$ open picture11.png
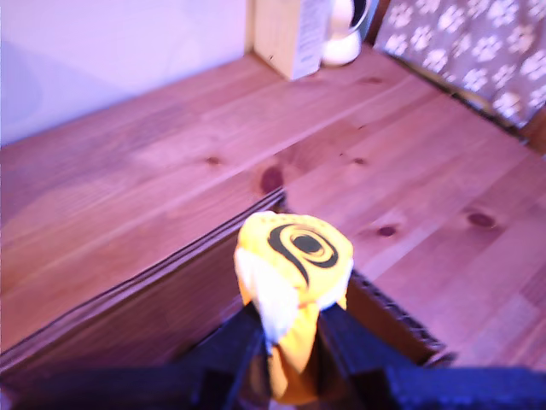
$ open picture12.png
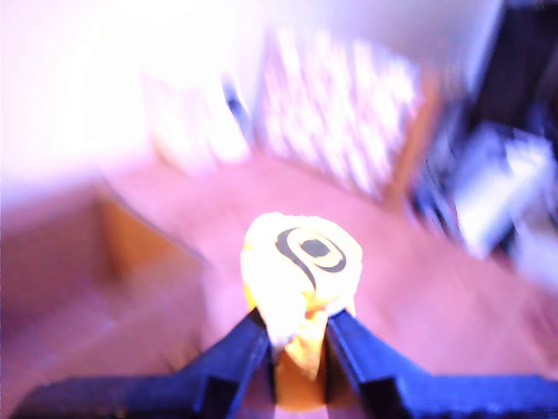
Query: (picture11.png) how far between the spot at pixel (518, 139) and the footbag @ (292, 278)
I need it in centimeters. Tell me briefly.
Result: 52 cm
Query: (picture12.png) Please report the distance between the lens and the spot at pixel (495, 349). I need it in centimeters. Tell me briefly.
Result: Roughly 40 cm from the viewpoint.
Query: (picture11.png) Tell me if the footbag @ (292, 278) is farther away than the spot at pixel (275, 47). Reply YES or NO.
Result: NO
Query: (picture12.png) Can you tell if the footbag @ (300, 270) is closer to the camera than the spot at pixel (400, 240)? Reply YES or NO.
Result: YES
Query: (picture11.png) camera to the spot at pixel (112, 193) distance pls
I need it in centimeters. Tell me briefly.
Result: Approximately 40 cm.
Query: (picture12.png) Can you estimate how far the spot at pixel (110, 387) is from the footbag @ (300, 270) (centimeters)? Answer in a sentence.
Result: I get 6 cm.
